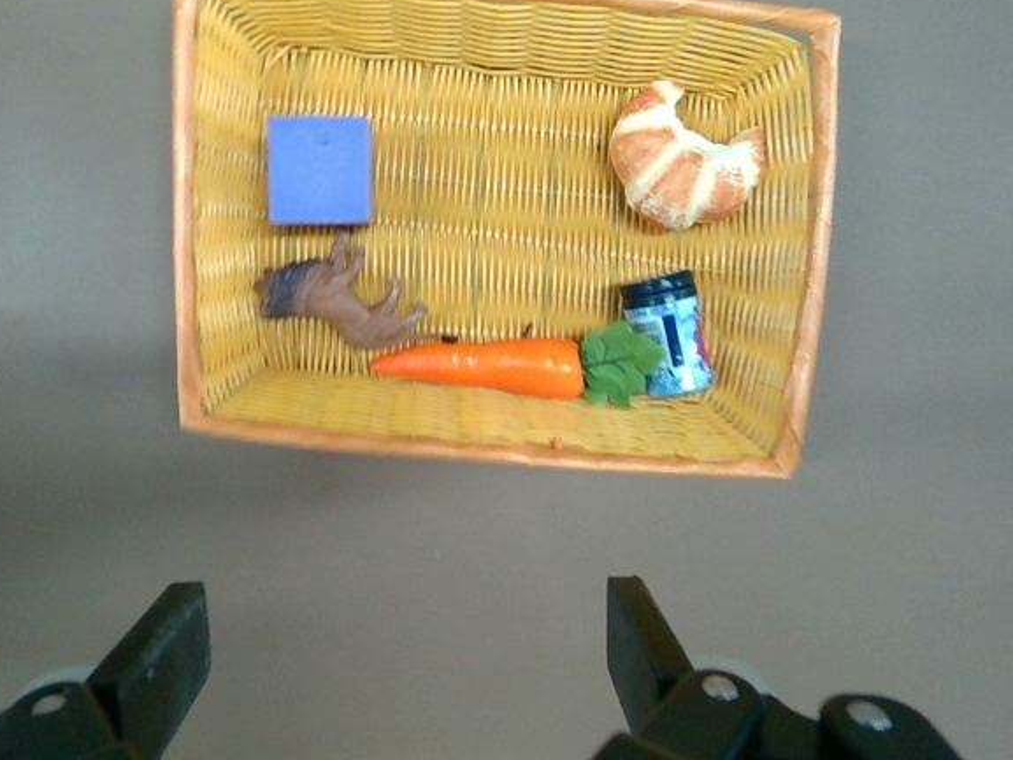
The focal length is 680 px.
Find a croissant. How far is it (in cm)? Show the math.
Pixel: (683, 179)
Opposite edges: (615, 127), (747, 197)
Apparent size = sqrt((747 - 615)**2 + (197 - 127)**2) = 149 px
True size ~ 9.4 cm
Depth = focal length * true size / apparent size = 680 * 9.4 / 149 = 42.9 cm
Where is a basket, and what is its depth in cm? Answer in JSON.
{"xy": [492, 83], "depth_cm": 45.8}
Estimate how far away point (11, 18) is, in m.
0.448
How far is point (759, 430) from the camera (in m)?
0.449
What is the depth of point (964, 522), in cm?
49.4
